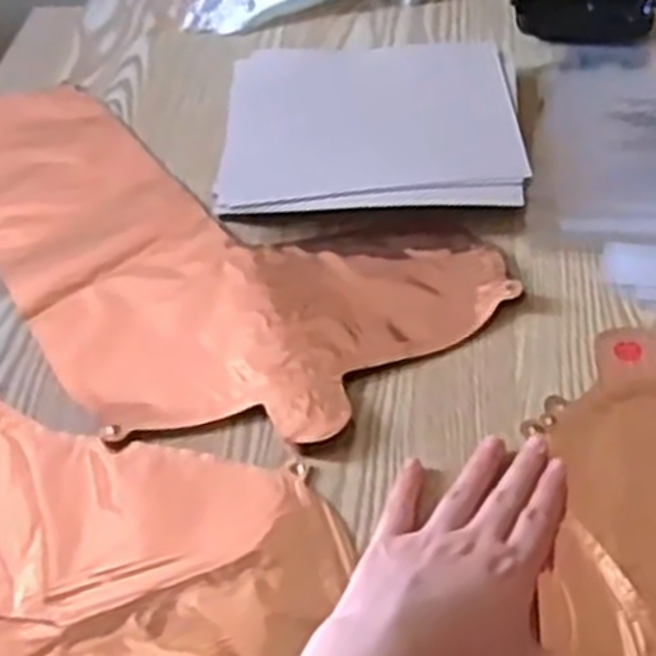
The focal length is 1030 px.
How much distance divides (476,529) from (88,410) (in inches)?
9.01

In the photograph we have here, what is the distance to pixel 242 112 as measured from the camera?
73.5cm

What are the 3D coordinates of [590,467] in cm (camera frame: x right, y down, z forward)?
(13.3, 7.1, 51.4)

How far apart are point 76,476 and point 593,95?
444mm

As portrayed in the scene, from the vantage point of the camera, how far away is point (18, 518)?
1.779 ft

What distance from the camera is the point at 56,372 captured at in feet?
2.00

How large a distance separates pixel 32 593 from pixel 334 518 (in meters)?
0.14

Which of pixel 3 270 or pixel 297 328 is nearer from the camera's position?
pixel 297 328

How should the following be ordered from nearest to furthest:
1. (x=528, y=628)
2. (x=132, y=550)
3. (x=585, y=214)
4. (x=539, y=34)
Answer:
(x=528, y=628), (x=132, y=550), (x=585, y=214), (x=539, y=34)

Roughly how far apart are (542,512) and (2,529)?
26.6 cm

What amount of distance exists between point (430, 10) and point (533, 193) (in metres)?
0.26

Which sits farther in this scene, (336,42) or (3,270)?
(336,42)

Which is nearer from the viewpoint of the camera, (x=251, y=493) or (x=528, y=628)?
(x=528, y=628)

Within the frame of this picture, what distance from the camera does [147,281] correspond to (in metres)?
0.65

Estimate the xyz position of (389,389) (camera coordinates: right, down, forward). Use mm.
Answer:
(35, 33, 567)

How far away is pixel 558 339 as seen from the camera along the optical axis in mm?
576

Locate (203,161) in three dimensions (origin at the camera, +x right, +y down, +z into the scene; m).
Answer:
(-0.086, -0.118, 0.740)

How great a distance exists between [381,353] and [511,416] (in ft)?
0.27

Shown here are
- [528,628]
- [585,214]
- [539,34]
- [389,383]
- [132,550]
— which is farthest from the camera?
[539,34]

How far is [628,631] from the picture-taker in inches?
17.59

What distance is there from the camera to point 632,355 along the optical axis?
0.56 meters

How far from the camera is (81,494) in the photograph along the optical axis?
0.55 metres

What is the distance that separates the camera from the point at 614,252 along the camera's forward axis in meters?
0.61
